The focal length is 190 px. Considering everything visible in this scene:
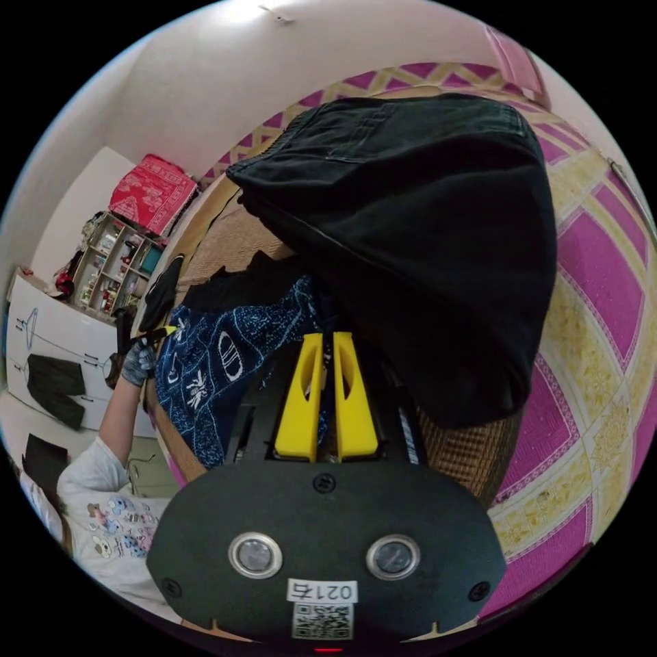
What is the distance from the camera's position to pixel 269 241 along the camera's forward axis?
30.9 centimetres

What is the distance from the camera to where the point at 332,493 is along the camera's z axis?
0.04 m

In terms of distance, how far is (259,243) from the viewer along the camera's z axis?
0.33 m

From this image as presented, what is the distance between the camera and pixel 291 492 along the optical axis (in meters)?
0.04

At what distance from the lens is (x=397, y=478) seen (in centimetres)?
4.4

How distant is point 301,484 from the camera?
0.143 feet

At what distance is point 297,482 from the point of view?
0.04 meters

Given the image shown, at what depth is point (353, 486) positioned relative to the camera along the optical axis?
0.141 ft

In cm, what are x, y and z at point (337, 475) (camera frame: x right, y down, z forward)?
(0.2, 4.0, 4.6)

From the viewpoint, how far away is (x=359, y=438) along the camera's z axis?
0.06 m
